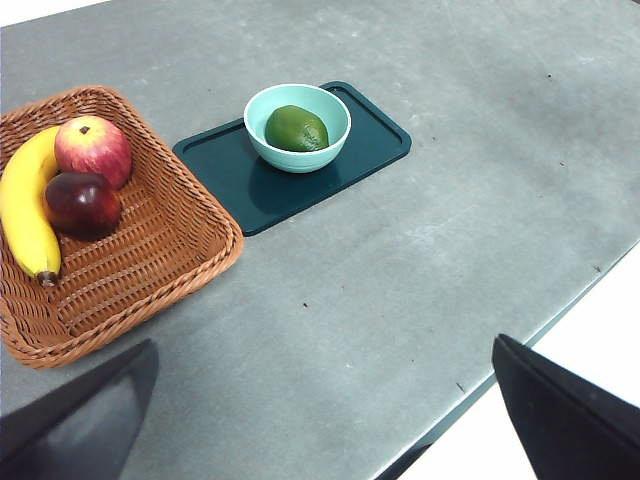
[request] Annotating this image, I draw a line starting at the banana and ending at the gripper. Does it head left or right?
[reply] right
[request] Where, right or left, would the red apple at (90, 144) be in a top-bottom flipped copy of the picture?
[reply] left
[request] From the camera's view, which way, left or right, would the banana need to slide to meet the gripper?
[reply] right
